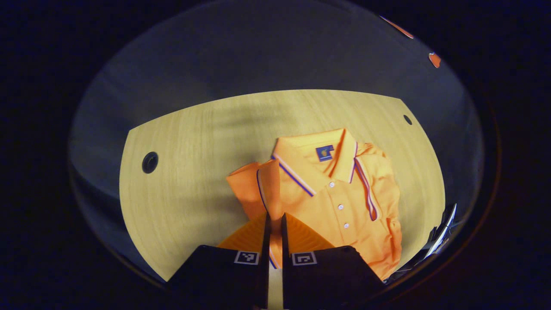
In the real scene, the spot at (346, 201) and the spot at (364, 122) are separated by 25.0 cm, point to point.
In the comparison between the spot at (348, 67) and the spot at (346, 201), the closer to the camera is the spot at (346, 201).
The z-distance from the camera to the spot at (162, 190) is 20.0 cm.
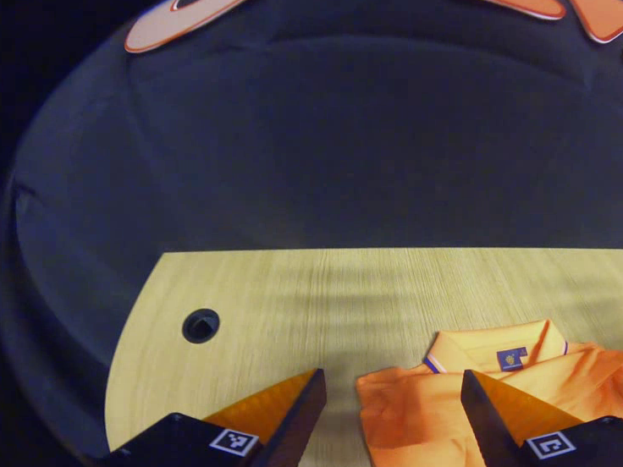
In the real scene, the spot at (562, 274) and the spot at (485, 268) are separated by 13.9 cm, point to point.
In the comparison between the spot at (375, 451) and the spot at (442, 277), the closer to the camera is the spot at (375, 451).
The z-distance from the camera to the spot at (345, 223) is 34.5 cm.
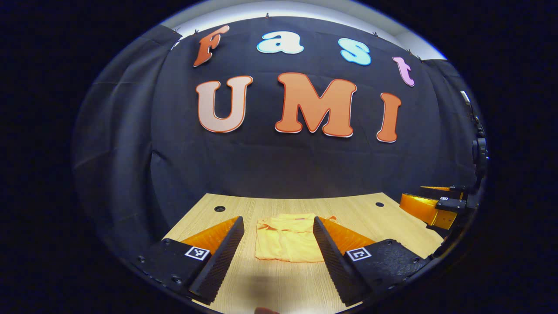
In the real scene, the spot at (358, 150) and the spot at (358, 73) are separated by 41.9 cm, point to point.
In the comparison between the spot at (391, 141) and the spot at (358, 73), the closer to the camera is the spot at (358, 73).
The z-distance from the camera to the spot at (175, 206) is 58.2 cm.
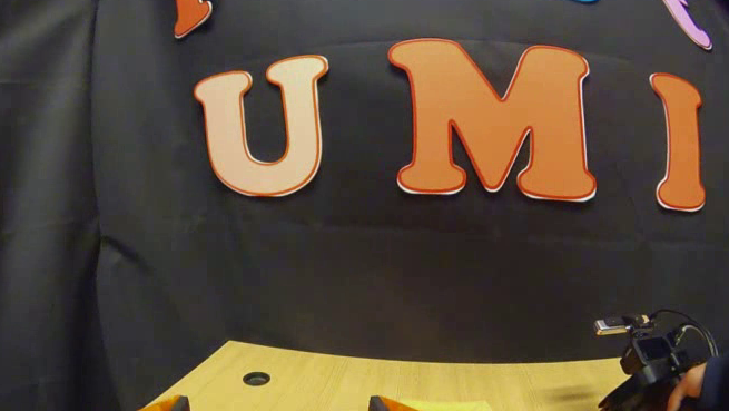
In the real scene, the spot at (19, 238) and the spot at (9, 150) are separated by 23.0 cm, point to point.
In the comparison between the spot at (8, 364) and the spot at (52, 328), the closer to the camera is the spot at (8, 364).
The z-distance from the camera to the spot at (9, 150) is 47.2 cm.
